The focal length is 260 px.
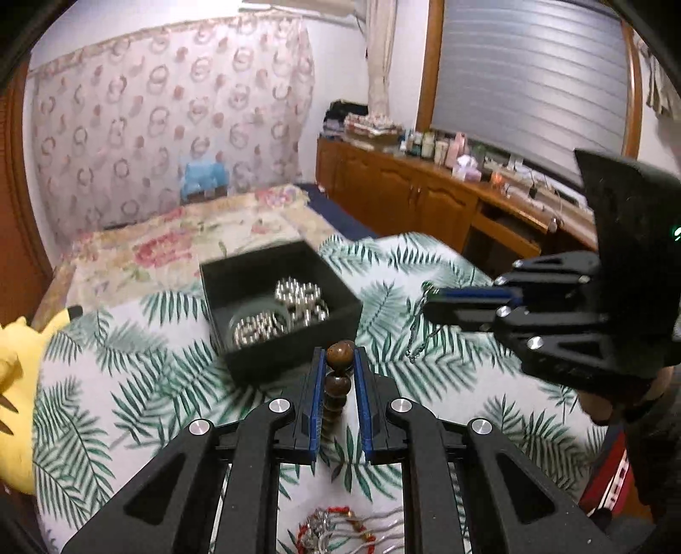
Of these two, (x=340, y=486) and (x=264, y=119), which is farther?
(x=264, y=119)

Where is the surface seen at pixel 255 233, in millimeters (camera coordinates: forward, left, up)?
(1010, 347, 231)

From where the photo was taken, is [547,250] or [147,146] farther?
[147,146]

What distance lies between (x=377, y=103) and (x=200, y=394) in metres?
2.196

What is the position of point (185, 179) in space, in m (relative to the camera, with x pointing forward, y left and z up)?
(1.571, 1.151, 0.823)

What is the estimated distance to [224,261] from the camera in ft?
0.865

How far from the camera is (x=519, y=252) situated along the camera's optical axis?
981 millimetres

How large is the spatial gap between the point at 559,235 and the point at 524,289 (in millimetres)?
665

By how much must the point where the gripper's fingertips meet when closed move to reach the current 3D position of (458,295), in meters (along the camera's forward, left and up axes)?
(0.013, -0.070, 0.032)

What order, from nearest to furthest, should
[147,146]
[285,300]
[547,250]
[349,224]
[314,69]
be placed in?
1. [285,300]
2. [547,250]
3. [349,224]
4. [147,146]
5. [314,69]

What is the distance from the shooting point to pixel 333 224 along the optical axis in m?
1.123

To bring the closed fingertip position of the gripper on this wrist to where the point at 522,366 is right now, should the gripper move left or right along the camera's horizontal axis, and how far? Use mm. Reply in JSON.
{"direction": "right", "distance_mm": 85}

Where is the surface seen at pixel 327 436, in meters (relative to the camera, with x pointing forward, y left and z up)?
(0.188, 0.010, -0.117)

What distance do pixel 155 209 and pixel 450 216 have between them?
199.7 centimetres

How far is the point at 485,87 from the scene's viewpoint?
3.615ft

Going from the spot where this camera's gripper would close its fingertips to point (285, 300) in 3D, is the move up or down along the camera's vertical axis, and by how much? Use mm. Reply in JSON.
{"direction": "up", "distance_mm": 24}

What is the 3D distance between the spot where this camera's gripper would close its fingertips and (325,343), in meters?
0.106

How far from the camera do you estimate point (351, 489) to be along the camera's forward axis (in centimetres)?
15.5

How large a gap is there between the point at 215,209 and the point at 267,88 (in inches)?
45.45

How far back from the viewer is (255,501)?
0.042m

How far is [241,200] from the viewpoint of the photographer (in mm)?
1251

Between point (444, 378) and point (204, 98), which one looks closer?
point (444, 378)

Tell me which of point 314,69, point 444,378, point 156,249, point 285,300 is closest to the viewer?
point 444,378

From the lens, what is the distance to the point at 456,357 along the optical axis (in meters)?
0.262

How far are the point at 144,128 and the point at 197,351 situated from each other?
191.7 cm

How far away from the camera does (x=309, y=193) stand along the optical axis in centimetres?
139.0

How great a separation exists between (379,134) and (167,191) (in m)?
1.564
